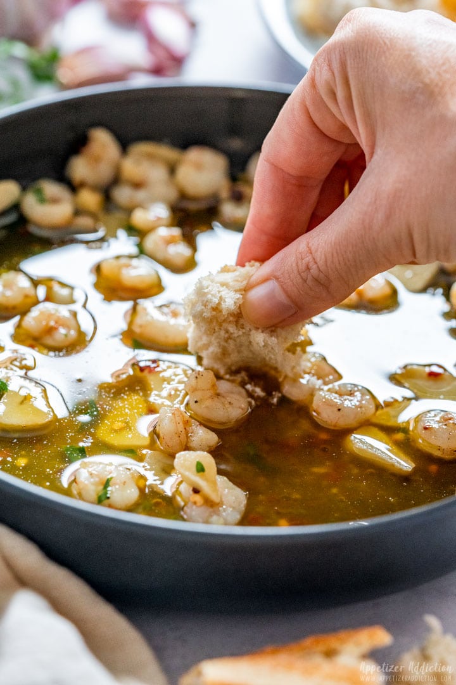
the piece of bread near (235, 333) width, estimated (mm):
34
